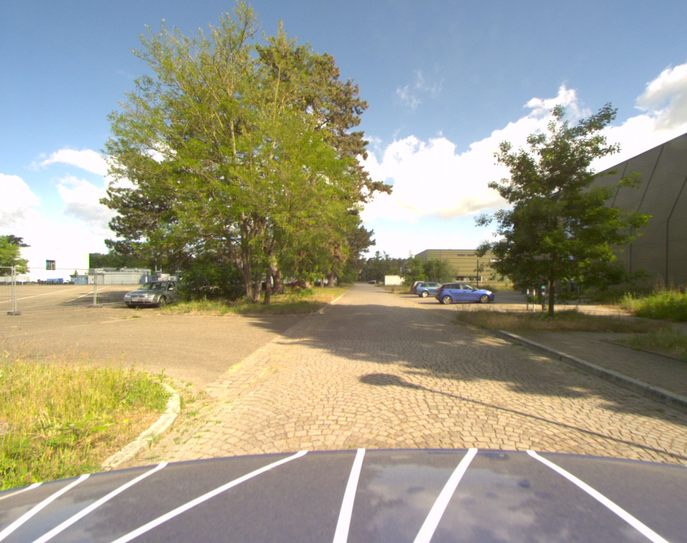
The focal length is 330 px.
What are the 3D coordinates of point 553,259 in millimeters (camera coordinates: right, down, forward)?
(7553, -418, 11457)

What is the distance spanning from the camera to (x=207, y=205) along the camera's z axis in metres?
14.5

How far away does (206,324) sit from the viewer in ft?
41.5

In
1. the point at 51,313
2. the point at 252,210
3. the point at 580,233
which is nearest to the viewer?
the point at 580,233

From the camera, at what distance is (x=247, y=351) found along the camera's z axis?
797cm

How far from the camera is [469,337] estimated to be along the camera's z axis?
31.7ft

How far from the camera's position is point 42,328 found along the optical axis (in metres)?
11.6

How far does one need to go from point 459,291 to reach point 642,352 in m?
15.8

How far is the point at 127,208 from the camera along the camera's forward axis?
72.1 feet

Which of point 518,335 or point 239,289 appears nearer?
point 518,335

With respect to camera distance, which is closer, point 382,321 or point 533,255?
point 533,255

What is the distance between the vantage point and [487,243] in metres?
12.0

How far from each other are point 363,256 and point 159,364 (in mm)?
50545

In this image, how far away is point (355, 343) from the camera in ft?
28.6

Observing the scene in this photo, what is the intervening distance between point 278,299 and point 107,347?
13877 millimetres

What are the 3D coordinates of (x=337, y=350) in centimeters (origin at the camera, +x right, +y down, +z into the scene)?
(-11, 186, 771)

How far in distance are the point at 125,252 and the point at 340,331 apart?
1604cm

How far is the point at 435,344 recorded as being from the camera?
27.6 feet

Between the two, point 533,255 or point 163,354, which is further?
point 533,255

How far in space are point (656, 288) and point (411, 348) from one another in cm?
1844

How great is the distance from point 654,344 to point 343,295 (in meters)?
28.5

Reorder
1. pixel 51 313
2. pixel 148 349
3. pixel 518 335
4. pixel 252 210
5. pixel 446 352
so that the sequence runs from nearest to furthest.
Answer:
pixel 446 352, pixel 148 349, pixel 518 335, pixel 252 210, pixel 51 313

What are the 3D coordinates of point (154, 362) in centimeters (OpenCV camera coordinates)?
(-386, 188, 698)
